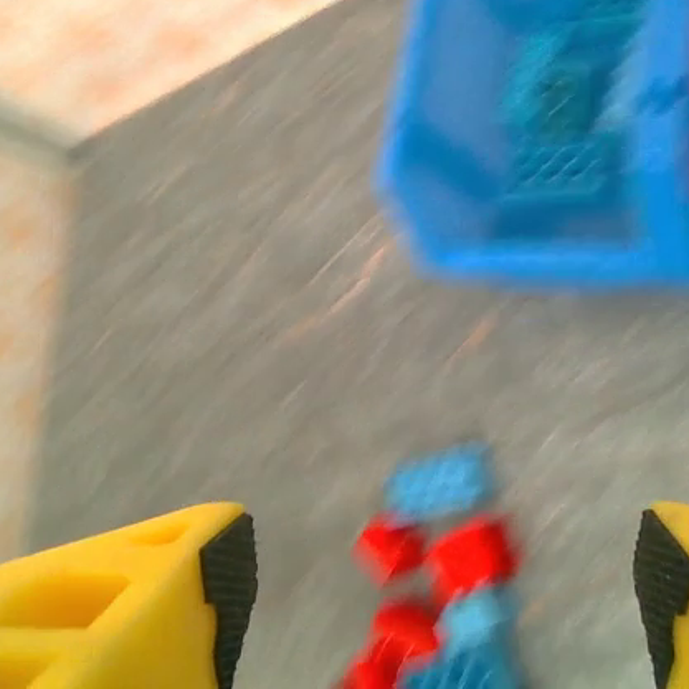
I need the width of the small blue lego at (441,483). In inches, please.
I'd put it at 1.4 inches.

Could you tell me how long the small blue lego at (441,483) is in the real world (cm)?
Approximately 7.0 centimeters.

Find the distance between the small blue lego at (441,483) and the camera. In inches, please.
Roughly 15.5 inches.

